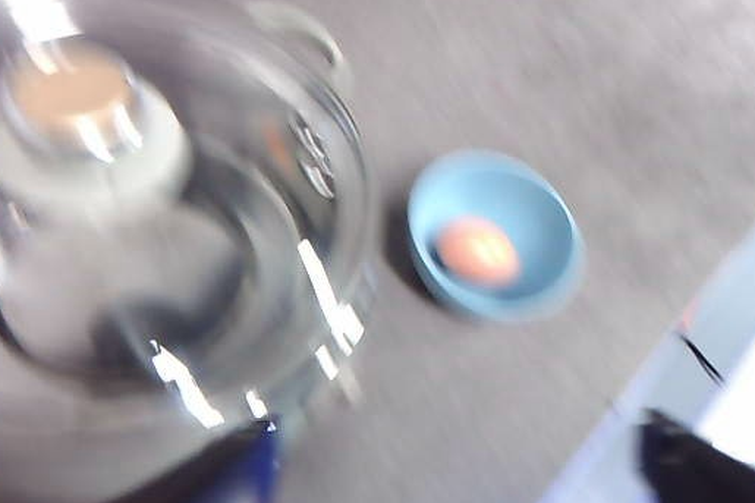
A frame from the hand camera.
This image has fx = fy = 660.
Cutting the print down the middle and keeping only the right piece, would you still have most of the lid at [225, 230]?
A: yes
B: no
B: no

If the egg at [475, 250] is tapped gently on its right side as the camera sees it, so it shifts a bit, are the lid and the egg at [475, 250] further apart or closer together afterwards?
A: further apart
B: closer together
B: closer together

